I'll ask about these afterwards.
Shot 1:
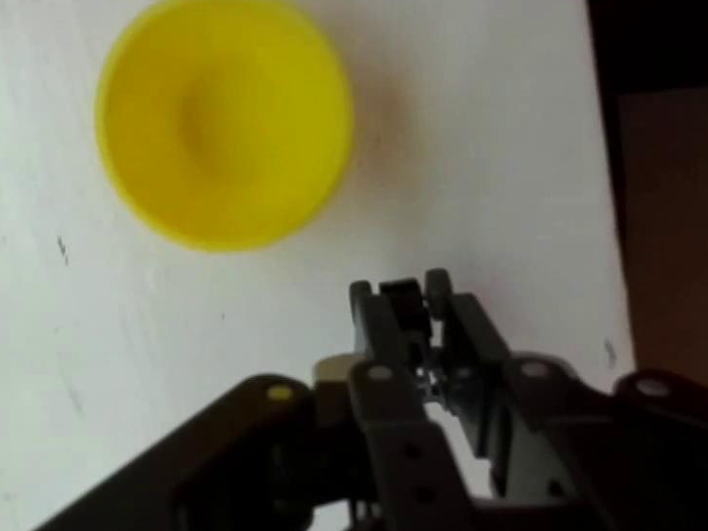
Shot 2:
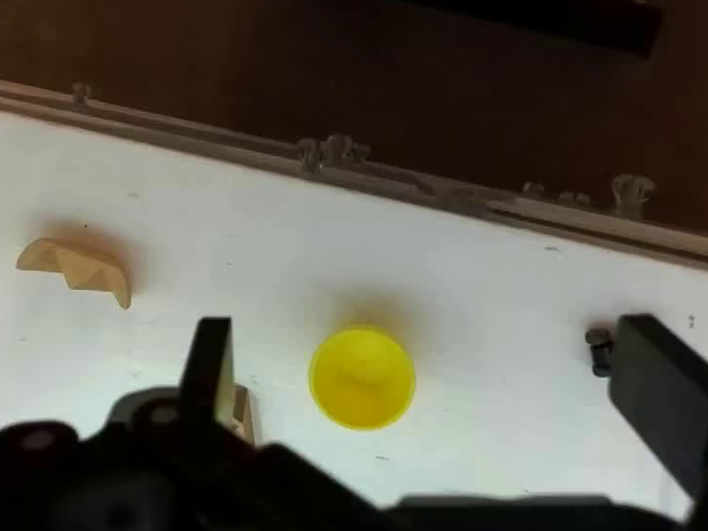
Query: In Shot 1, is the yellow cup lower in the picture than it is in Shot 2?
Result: No.
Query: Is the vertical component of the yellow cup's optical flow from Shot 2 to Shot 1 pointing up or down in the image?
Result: Up.
